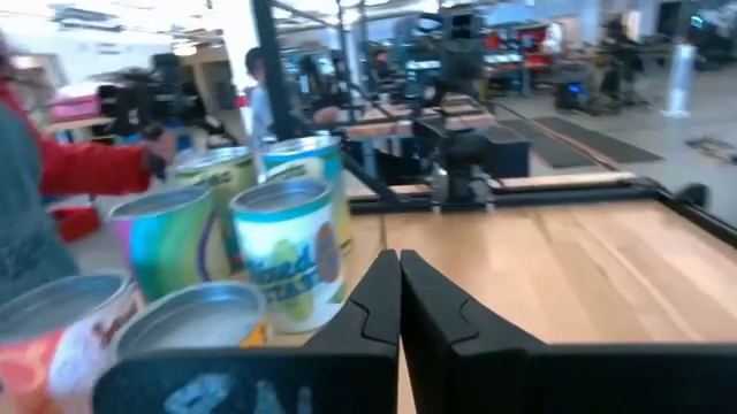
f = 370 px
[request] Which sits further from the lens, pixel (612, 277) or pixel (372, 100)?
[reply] pixel (372, 100)
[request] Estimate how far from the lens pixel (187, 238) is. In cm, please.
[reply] about 24.2 cm
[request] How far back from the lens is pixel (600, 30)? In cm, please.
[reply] about 511.3 cm
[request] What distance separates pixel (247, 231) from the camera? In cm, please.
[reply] about 22.2 cm
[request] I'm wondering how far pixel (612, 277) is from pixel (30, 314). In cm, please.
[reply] about 59.3 cm
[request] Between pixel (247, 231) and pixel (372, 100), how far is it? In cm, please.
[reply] about 231.7 cm
